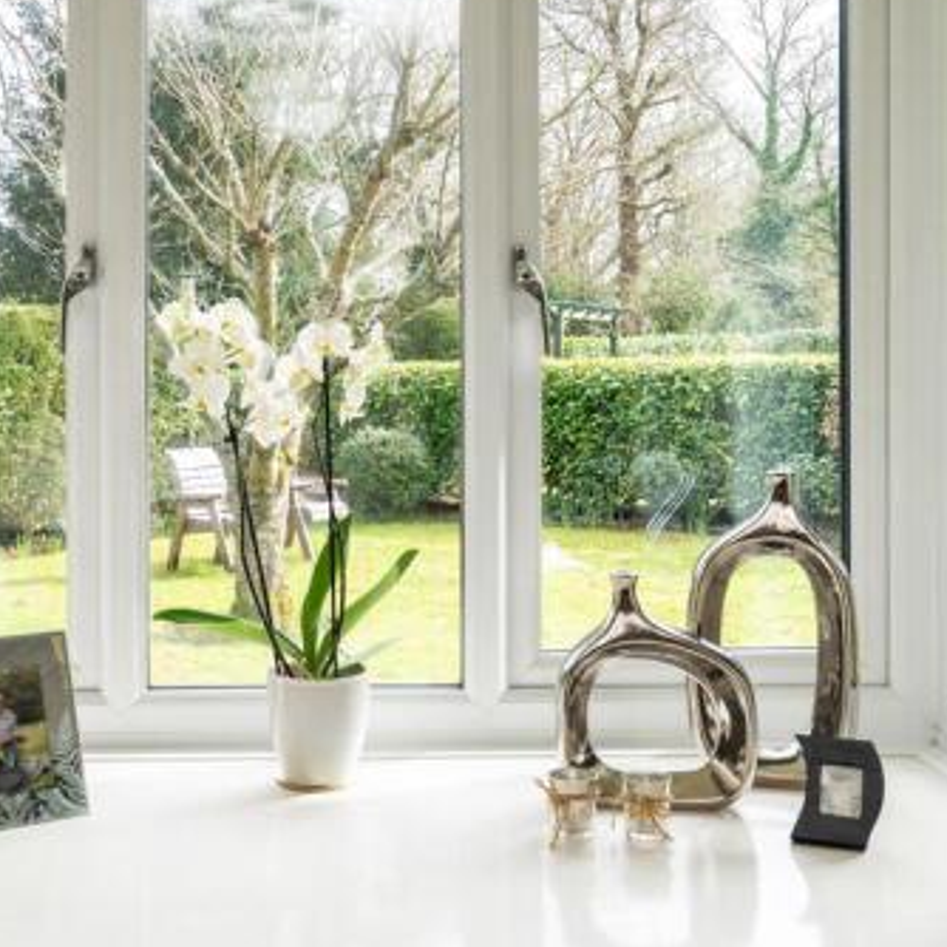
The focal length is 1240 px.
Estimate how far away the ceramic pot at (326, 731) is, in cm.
159.0
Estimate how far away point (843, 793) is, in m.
1.352
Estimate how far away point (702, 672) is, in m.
1.475
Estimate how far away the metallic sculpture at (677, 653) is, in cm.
151.5
